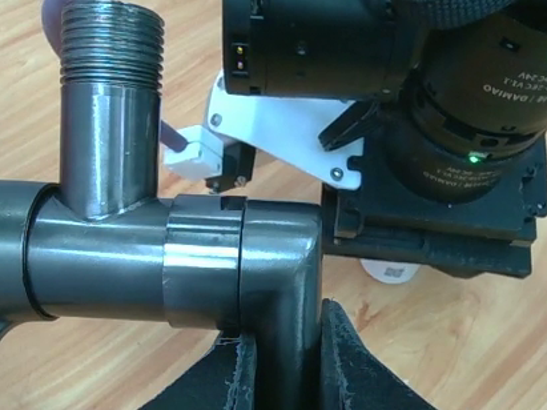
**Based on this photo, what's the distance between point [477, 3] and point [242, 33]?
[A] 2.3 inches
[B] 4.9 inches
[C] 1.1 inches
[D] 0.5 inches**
A

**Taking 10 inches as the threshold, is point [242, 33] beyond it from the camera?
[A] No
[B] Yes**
A

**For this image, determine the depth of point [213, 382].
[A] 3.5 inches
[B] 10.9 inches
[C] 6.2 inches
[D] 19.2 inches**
A

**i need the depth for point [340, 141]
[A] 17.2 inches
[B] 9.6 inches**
B

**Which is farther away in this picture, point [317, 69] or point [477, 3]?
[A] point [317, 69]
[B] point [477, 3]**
A

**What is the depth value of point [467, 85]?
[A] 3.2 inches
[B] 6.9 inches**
B

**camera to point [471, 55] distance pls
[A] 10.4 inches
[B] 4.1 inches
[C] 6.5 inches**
C

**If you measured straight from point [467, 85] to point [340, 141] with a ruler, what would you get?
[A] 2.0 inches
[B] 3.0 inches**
B

